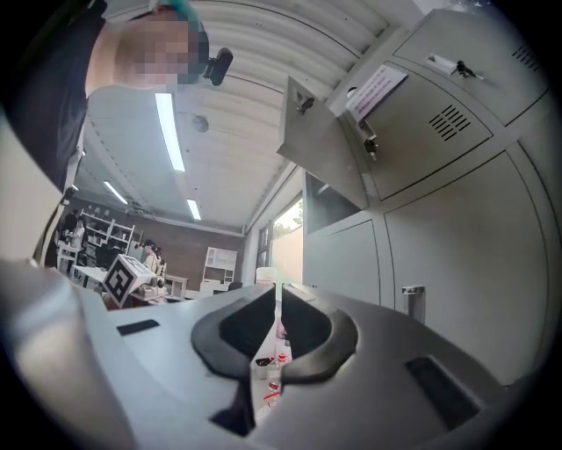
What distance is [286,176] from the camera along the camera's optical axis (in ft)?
6.669

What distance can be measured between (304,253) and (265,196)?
236.0cm

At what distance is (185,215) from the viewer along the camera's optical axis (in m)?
4.160

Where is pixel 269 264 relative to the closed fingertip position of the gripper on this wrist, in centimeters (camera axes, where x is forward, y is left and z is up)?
(286.4, 24.3, -96.2)

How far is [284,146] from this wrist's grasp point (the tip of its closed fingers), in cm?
16.2

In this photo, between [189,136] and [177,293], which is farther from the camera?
[177,293]

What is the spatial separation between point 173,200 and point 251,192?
8.267 ft

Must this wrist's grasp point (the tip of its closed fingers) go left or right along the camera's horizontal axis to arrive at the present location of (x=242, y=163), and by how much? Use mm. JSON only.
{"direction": "left", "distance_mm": 604}

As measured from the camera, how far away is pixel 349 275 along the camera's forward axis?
0.940ft

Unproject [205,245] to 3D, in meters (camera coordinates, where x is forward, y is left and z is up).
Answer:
(4.153, 2.529, -0.840)

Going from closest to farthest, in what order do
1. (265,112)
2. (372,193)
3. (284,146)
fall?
(284,146), (372,193), (265,112)

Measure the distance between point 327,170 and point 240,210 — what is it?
3.633 metres

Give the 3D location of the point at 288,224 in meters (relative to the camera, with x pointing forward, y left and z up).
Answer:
(2.504, -0.161, -0.066)

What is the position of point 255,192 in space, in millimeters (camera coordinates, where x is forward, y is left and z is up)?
(2830, 543, 615)

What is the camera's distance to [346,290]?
0.928 ft

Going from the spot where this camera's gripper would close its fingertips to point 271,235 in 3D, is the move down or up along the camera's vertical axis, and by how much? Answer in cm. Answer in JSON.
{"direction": "down", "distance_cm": 31.7}

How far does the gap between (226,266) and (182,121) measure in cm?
411.6

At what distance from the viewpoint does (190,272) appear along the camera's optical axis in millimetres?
3690

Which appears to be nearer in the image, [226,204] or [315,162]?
[315,162]

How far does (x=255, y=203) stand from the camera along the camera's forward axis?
10.705ft

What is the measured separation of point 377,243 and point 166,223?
5.513 metres

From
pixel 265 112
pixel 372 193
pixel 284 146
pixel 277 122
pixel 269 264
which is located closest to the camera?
pixel 284 146

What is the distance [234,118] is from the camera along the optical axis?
133.1 centimetres

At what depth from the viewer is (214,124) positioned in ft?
4.543

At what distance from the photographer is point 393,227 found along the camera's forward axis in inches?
8.34

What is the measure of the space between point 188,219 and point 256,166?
3.579 metres
